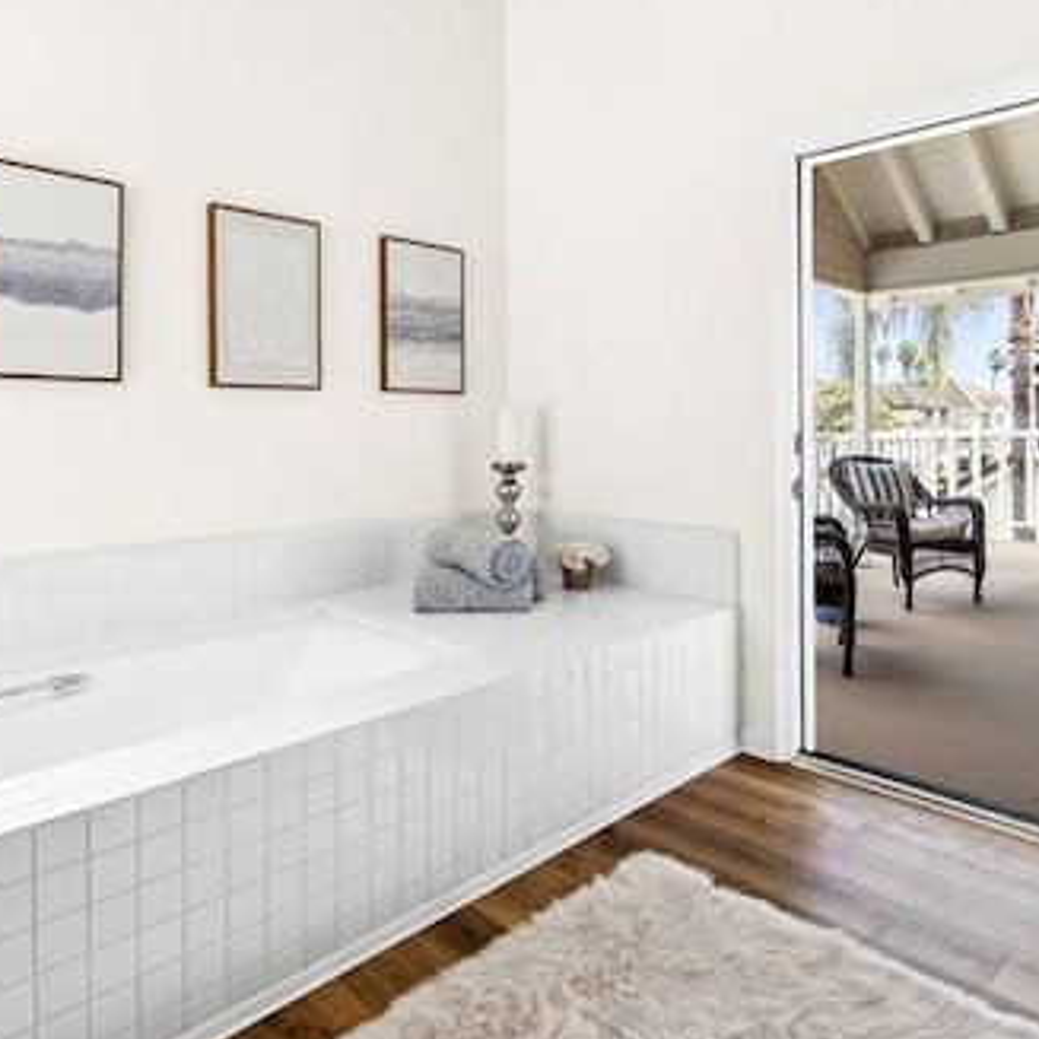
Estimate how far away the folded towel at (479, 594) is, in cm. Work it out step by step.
Edges: (412, 589), (534, 589)
Real span ~ 37.0 cm
Span in the image = 534 - 412 = 122 px
Focal length ~ 900 px
Distance from the camera = focal length * real span / span in the image = 900 * 37.0 / 122 = 273.0 cm
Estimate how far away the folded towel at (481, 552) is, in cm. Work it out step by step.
Edges: (431, 535), (537, 575)
Real span ~ 35.2 cm
Span in the image = sqrt((537 - 431)**2 + (575 - 535)**2) = 113 px
Distance from the camera = focal length * real span / span in the image = 900 * 35.2 / 113 = 280.4 cm
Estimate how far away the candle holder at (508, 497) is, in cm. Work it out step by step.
Edges: (509, 460), (511, 536)
Real span ~ 26.4 cm
Span in the image = sqrt((511 - 509)**2 + (536 - 460)**2) = 76 px
Distance from the camera = focal length * real span / span in the image = 900 * 26.4 / 76 = 312.6 cm
